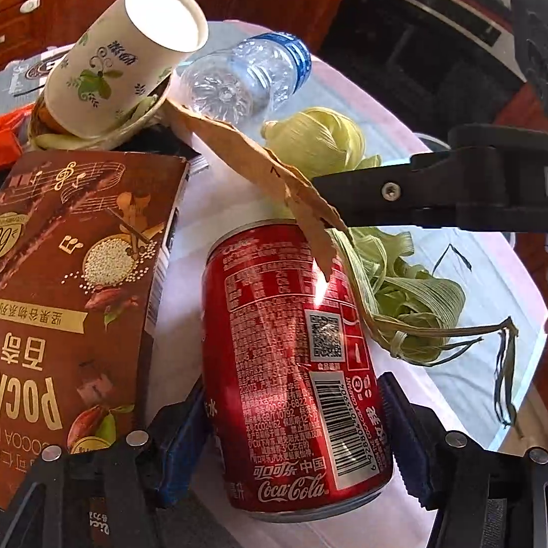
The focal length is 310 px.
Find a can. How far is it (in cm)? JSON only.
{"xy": [293, 402], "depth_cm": 8.2}
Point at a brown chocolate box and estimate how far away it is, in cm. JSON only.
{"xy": [48, 344], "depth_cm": 8.3}
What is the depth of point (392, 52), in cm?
61.8
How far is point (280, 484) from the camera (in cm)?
7.2
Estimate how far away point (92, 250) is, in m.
0.10
